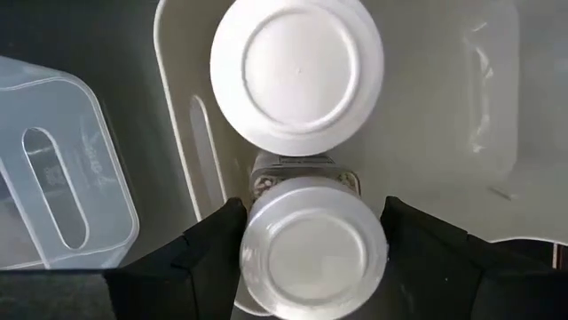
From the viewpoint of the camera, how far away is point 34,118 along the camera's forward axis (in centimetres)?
18.0

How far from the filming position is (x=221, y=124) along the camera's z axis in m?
0.148

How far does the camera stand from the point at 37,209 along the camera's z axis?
0.633 ft

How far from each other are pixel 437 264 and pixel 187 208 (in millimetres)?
163

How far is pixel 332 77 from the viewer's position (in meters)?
0.070

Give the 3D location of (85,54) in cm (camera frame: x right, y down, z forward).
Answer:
(-12.2, -6.7, 17.3)

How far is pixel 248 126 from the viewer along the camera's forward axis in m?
0.074

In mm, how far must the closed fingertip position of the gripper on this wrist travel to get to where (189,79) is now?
73

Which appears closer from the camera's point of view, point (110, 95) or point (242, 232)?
point (242, 232)

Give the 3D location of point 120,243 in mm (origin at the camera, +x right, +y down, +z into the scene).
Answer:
(-115, 54, 198)

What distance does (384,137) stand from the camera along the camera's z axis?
0.183 m

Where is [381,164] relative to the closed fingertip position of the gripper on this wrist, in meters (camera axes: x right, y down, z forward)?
(0.051, -0.019, 0.077)

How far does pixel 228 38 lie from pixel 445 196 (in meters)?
0.178

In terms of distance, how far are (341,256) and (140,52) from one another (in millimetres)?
169

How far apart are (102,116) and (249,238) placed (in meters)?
0.156

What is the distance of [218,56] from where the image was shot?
7.0 centimetres

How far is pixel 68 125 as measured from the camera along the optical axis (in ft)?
0.595

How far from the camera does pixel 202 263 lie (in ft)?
0.209

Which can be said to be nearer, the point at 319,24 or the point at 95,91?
the point at 319,24

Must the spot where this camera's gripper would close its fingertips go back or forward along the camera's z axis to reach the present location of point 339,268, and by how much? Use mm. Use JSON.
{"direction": "back", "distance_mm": 30}

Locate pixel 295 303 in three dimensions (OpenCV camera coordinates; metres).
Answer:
(0.002, 0.038, 0.079)

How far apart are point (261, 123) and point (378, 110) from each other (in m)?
0.127

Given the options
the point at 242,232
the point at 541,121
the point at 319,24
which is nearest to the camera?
the point at 319,24

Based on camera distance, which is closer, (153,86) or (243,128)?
(243,128)

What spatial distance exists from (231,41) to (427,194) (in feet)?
0.557

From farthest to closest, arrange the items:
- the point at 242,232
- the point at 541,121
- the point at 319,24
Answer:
the point at 541,121 → the point at 242,232 → the point at 319,24

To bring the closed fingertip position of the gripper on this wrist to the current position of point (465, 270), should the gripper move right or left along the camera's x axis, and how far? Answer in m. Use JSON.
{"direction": "right", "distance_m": 0.029}
